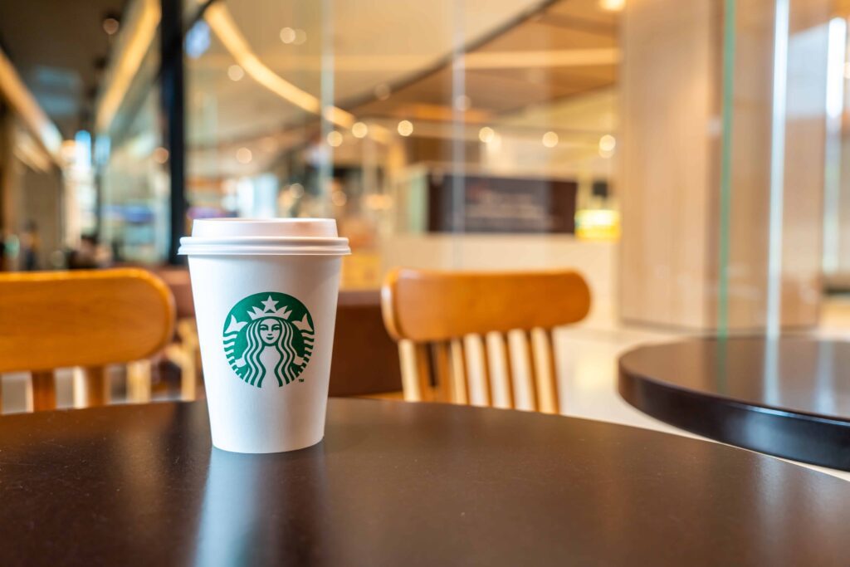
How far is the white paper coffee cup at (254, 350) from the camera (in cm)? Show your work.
Endpoints: (264, 219), (264, 454)
Actual size ≈ 17.2 cm
Size in pixels = 454 − 219 = 235 px
Focal length ≈ 710 px
Distance = focal length × actual size / size in pixels = 710 × 17.2 / 235 = 52.0 cm
